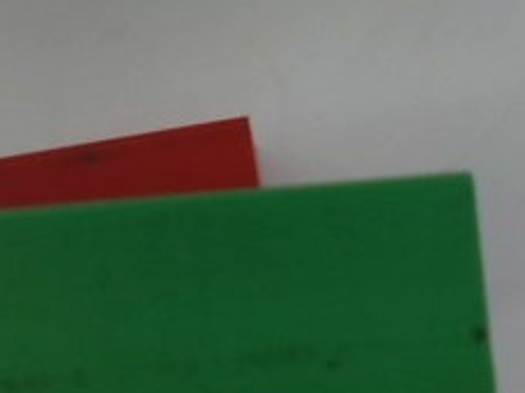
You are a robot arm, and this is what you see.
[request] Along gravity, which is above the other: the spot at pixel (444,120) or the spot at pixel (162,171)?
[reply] spot at pixel (162,171)
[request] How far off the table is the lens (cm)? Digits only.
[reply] 22.7
